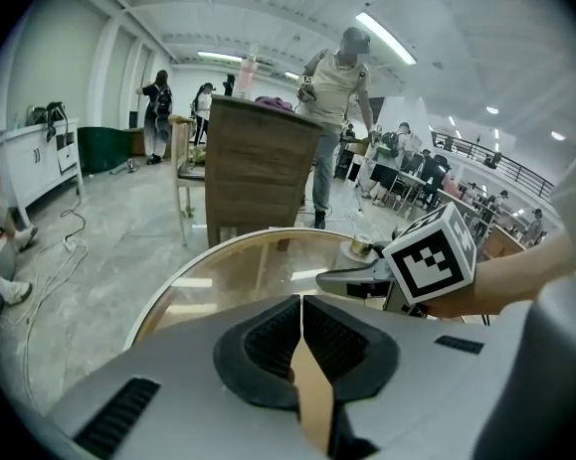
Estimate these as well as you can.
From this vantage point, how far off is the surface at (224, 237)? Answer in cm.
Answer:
Roughly 87.6 cm.
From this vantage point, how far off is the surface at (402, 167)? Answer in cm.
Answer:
Roughly 250.4 cm.
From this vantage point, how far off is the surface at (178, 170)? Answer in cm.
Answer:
Roughly 63.2 cm.
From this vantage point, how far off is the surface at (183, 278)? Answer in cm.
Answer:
Roughly 19.6 cm.
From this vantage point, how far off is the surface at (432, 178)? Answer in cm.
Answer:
Roughly 219.0 cm.
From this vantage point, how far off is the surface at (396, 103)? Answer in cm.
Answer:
Roughly 237.7 cm.
